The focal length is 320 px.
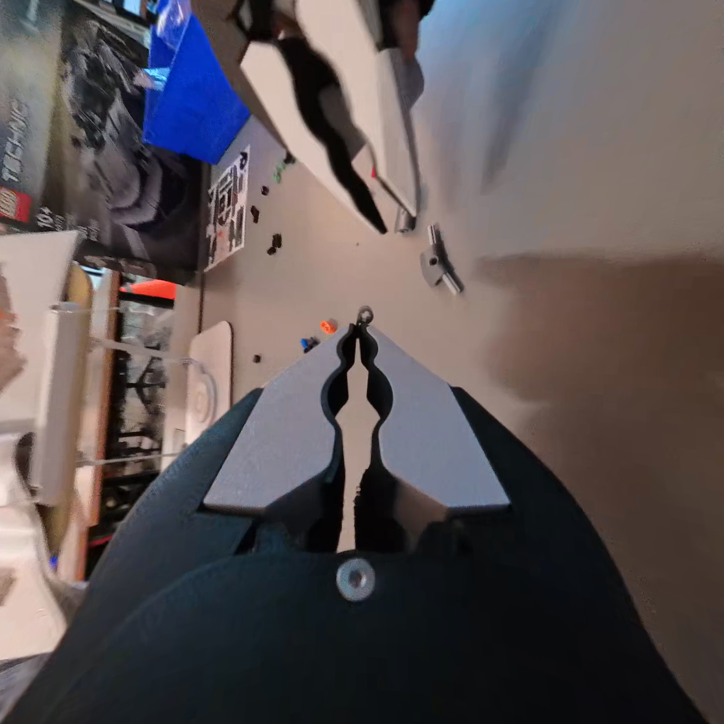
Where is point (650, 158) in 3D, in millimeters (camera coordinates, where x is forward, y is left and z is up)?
(138, -126, 89)

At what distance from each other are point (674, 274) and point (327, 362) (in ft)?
0.482

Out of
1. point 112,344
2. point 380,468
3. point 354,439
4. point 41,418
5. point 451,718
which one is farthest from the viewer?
point 112,344

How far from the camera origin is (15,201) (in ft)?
1.344

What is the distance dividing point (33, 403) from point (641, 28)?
1.759ft

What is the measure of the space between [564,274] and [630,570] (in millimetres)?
134

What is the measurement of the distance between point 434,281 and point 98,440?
176.0cm

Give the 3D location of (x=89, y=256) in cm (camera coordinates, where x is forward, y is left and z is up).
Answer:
(48.2, 41.9, 16.4)

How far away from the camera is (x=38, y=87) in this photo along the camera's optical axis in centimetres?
43.5

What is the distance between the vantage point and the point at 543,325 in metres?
0.164

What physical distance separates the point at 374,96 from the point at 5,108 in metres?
0.596

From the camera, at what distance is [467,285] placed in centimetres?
19.5

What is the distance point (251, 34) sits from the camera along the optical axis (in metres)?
0.145

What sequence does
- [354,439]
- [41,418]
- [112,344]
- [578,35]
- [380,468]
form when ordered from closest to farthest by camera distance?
[380,468] → [578,35] → [354,439] → [41,418] → [112,344]

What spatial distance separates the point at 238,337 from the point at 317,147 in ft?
1.025

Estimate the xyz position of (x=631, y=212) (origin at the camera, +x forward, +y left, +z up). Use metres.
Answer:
(0.142, -0.121, 0.067)

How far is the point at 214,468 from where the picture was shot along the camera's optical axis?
0.232 feet

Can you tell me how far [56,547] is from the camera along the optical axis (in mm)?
313

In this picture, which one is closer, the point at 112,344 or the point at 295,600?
the point at 295,600

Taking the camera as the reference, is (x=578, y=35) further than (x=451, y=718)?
Yes

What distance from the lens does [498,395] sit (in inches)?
6.98

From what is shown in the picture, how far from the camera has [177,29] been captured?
47.2cm
